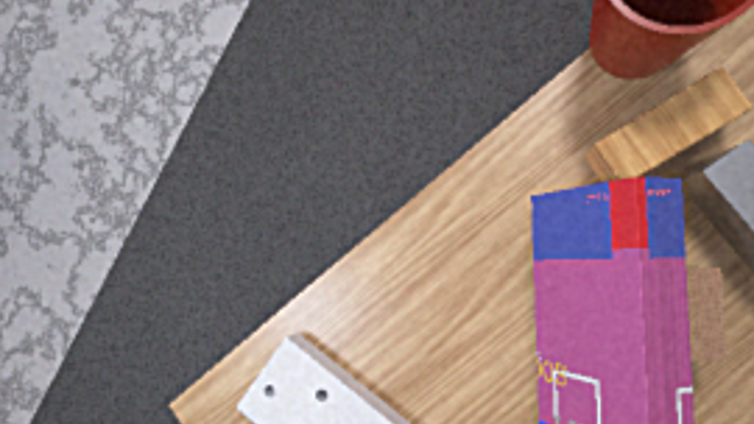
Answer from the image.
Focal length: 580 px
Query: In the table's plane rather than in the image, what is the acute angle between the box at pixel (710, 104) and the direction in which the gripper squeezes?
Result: approx. 33 degrees
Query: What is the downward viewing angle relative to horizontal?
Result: approx. 77 degrees
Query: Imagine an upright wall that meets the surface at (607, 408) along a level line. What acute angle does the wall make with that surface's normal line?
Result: approx. 57 degrees
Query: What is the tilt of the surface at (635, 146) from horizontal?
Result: approx. 0 degrees
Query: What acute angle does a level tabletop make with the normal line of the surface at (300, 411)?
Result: approx. 89 degrees
